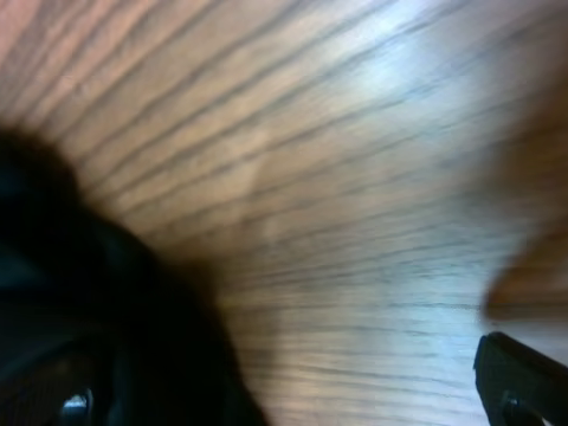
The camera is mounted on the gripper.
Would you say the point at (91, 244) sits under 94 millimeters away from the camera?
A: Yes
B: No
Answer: B
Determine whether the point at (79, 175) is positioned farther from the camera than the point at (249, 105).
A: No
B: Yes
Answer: B
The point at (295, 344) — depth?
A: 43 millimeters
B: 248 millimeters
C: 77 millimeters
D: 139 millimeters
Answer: D
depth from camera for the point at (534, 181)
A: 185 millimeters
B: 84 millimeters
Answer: B
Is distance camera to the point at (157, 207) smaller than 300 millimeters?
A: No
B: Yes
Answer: B
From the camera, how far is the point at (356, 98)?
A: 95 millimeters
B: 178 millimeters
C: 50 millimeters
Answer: A
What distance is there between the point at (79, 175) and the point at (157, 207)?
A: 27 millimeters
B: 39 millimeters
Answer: B
